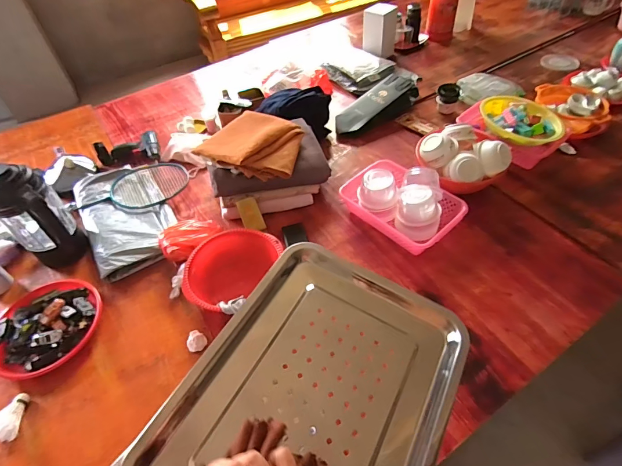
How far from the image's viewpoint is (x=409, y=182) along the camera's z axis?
3.299ft

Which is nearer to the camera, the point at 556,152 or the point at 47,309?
the point at 47,309

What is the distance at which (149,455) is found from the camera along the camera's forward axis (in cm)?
35.7

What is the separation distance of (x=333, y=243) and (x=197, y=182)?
52.1 centimetres

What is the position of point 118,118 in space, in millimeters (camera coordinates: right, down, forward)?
(-788, -468, 1541)

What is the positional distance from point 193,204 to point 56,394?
0.59 meters

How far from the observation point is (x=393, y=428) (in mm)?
402

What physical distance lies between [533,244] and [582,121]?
0.55 m

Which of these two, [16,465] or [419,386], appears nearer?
[419,386]

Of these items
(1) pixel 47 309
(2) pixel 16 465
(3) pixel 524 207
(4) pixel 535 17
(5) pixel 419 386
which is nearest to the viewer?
(5) pixel 419 386

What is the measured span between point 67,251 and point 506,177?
49.31 inches

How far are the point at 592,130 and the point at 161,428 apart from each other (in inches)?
60.88

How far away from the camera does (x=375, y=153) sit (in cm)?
125.6

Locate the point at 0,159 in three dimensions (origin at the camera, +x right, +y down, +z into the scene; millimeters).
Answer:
(-1152, -272, 1399)

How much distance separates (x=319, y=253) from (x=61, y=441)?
0.69 metres

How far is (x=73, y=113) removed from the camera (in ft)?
5.16

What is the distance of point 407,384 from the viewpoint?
436 mm

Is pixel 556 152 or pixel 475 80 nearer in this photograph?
pixel 556 152

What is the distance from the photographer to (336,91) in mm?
1522

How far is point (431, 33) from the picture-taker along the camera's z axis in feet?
5.79

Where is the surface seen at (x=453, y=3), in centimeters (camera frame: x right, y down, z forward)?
(62.1, -100.0, 164.5)

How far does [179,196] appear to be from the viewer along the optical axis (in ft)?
3.92

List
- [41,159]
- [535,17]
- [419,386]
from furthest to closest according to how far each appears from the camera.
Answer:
[535,17] → [41,159] → [419,386]
